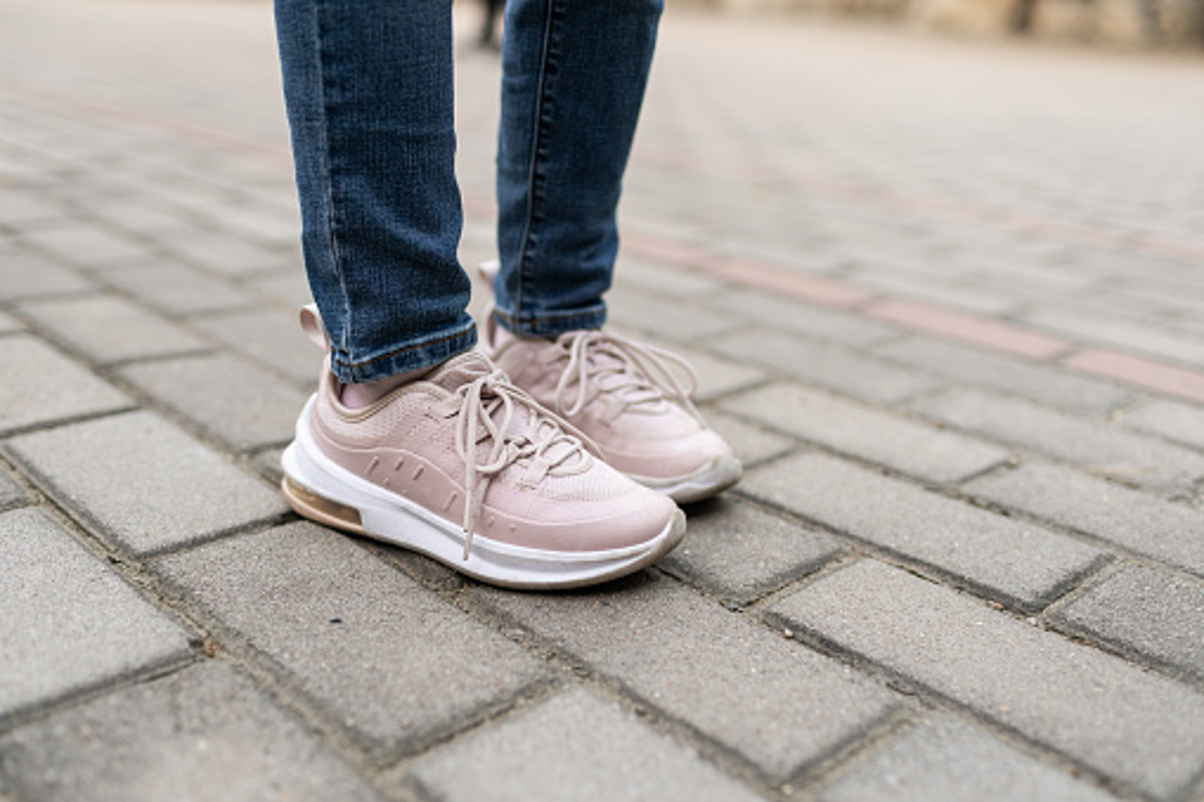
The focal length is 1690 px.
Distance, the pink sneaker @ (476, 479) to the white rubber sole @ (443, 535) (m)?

0.040

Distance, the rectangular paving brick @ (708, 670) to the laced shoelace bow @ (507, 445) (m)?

0.187

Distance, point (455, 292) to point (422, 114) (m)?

0.110

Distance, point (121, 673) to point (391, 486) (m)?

0.207

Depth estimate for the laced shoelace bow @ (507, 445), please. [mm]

991

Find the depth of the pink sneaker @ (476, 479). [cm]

97.9

